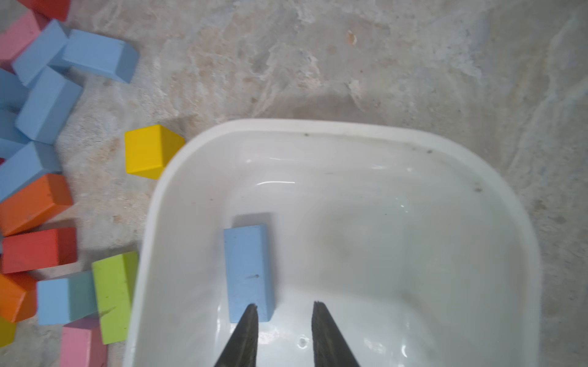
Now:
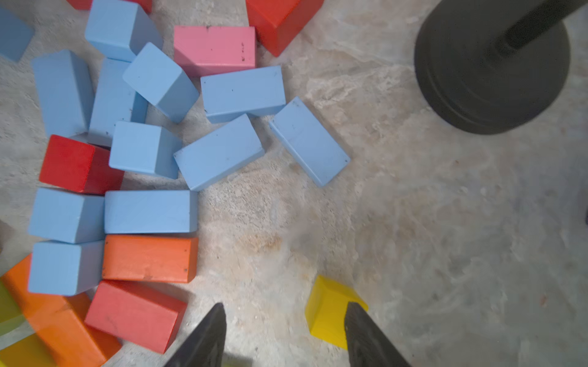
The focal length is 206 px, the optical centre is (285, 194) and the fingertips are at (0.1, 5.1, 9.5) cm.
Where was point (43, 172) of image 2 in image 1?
out of view
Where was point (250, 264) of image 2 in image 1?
[105, 171]
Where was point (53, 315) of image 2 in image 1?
out of view
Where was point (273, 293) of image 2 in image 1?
[129, 181]
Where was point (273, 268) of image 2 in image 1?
[122, 163]
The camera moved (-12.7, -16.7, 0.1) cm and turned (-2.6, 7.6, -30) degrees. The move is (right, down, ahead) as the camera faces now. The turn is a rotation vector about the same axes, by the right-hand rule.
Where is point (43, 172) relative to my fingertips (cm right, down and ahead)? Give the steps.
Match in image 1: out of view, so can't triangulate
Estimated depth ≈ 13.9 cm
Right of the camera = (x - centre x) * depth / focal length = (43 - 285) * 13.9 / 206 = -16.3 cm
Down from the camera = (y - centre y) * depth / focal length = (172 - 194) * 13.9 / 206 = -1.5 cm
From the fingertips = (right, down, depth) - fingertips = (-16.3, -1.5, 13.9) - (0.1, 5.1, 9.5) = (-16.4, -6.6, 4.4) cm
If I closed now, would that point be between the fingertips? no
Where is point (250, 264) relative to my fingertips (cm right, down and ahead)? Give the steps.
Match in image 1: (105, 171)
Lens distortion: small
Without the rotation = (105, 171) rotated by (2.6, -7.6, 30) degrees = (93, 50)
Parallax in y = 50 - 264 = -214 px
Pixels from centre = 50 - 194 = -144 px
Depth = (focal length * move down - pixels from centre * move ahead) / parallax = (206 * (-16.7) - (-144) * 0.1) / (-214) = (-3440.2 - (-14.4)) / (-214) = -3425.8 / (-214) = 16.0 cm
Right of the camera ≈ -2.7 cm
Down from the camera ≈ 5.0 cm
From the fingertips = (right, down, depth) - fingertips = (-2.7, 5.0, 16.0) - (0.1, 5.1, 9.5) = (-2.8, -0.1, 6.5) cm
If I closed now, would that point be between the fingertips? no
